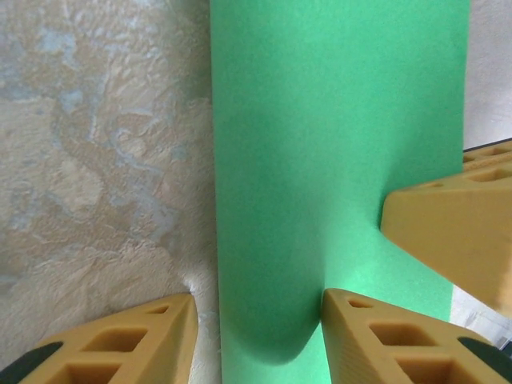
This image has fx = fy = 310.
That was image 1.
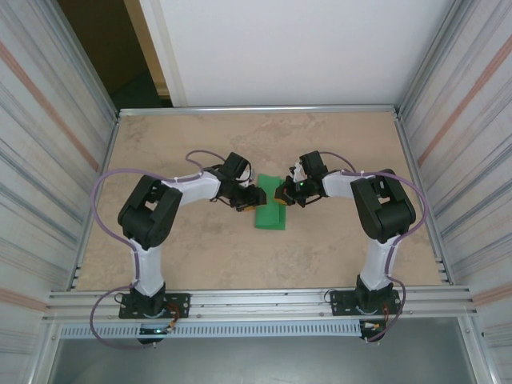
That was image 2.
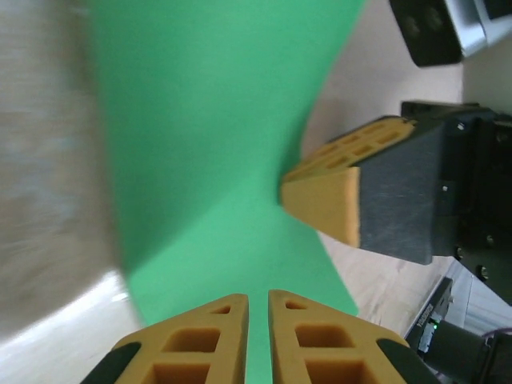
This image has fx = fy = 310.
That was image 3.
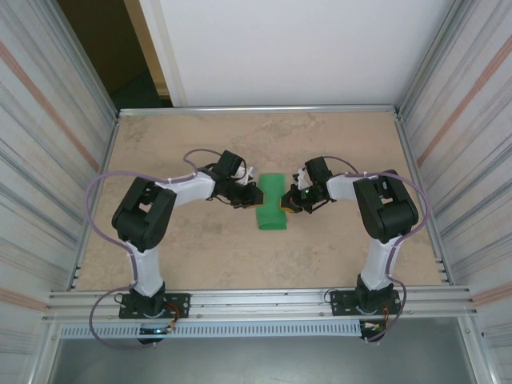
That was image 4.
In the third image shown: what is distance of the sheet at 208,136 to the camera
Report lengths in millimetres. 116
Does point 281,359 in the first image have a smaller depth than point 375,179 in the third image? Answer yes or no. yes
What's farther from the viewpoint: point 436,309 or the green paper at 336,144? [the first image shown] point 436,309
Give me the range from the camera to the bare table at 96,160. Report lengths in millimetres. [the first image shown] 67
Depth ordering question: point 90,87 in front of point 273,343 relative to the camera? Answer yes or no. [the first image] yes
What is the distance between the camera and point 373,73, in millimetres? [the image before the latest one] 192
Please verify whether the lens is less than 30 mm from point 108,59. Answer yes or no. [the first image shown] no
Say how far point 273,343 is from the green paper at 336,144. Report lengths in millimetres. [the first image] 59
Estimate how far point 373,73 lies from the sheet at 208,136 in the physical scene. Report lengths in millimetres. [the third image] 130
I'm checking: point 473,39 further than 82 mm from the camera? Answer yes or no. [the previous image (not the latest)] yes
